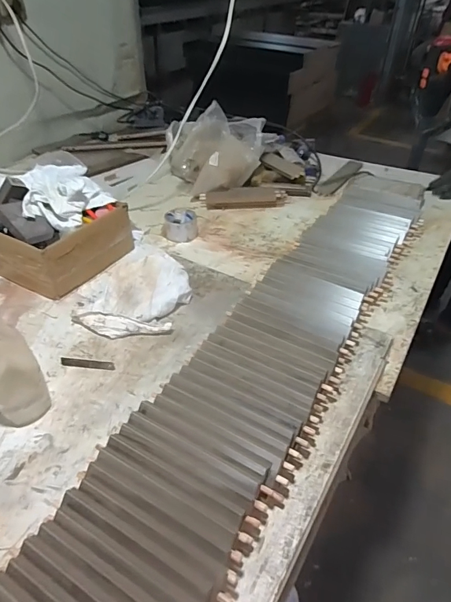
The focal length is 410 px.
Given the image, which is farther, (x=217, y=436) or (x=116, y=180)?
(x=116, y=180)

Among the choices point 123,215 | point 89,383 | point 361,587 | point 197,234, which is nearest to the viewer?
point 89,383

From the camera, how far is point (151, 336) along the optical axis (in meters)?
0.776

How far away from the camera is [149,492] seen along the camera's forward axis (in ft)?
1.638

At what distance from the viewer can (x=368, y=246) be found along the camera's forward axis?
97.9 cm

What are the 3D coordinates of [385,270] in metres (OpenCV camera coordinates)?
(0.351, -0.066, 0.894)

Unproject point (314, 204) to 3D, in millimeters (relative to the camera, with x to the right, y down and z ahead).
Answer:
(272, -295, 1245)

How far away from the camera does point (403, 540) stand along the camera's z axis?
131.9 cm

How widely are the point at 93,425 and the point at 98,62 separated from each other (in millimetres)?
1475

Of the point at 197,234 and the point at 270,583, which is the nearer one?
the point at 270,583

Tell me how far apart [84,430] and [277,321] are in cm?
37.5

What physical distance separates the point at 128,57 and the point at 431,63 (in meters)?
1.161

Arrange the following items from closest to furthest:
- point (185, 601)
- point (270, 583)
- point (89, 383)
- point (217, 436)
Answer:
point (185, 601), point (270, 583), point (217, 436), point (89, 383)

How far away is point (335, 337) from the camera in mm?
717

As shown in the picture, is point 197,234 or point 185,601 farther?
point 197,234

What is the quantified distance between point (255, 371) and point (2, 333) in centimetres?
37.5

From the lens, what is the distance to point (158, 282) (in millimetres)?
821

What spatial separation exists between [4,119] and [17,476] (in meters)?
1.207

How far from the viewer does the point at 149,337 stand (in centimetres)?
77.6

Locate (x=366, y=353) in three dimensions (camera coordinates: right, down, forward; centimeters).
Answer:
(26.1, 9.7, 75.3)

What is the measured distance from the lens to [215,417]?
58.9cm

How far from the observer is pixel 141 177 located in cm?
133.0

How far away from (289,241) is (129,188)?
1.863 feet
